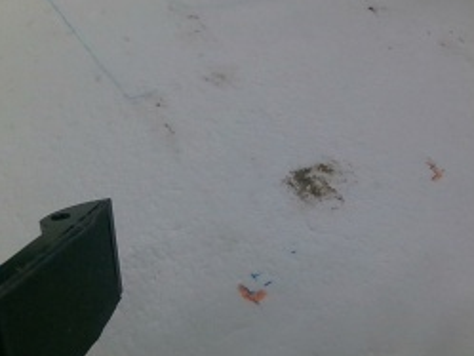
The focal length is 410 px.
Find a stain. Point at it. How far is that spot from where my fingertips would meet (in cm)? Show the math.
Where the fingertips would meet: at (311, 217), depth ≈ 11.2 cm
Stain: at (309, 179), depth ≈ 16.3 cm
Ahead = object depth - fingertip depth = 16.3 - 11.2 = 5.1 cm
Right of the fingertips ≈ 0.4 cm
Down from the fingertips ≈ -1.2 cm
Distance = √(ahead² + right² + down²) = √(5.1² + 0.4² + (-1.2)²) = 5.3 cm
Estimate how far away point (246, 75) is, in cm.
20.0
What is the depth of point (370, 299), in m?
0.135
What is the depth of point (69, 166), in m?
0.151
